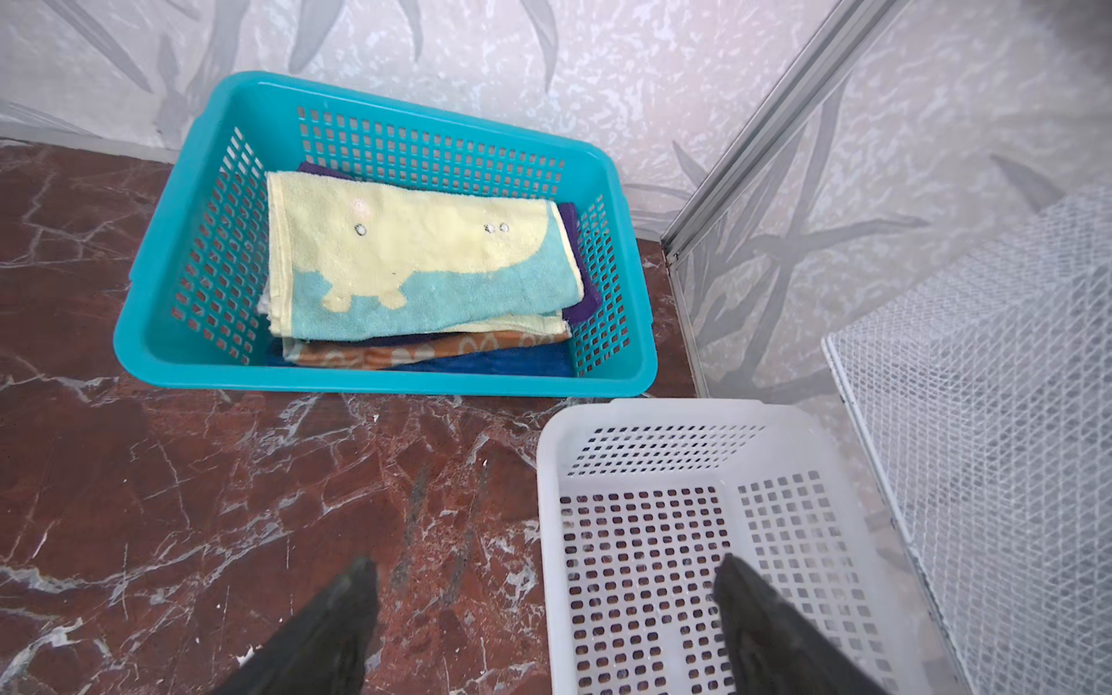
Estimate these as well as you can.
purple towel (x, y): (586,304)
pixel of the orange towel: (360,355)
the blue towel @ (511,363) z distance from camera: 38.9 centimetres
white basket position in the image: (662,416)
